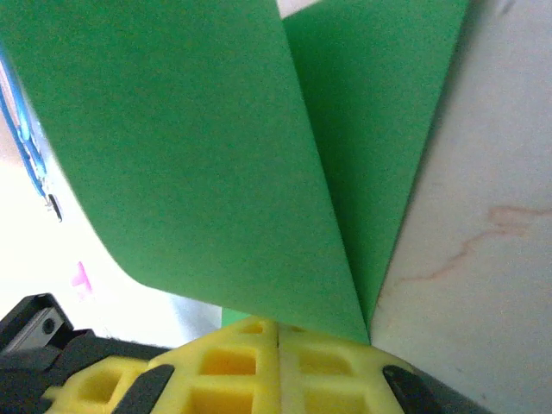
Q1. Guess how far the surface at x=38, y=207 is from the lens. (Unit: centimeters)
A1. 61 centimeters.

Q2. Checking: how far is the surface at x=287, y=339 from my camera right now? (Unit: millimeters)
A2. 74 millimeters.

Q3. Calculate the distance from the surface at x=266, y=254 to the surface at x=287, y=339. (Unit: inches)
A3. 1 inch.

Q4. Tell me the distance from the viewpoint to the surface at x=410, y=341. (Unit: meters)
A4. 0.06 meters.

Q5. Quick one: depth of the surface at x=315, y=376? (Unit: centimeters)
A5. 6 centimeters.

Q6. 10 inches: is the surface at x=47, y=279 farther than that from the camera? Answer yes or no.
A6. Yes.

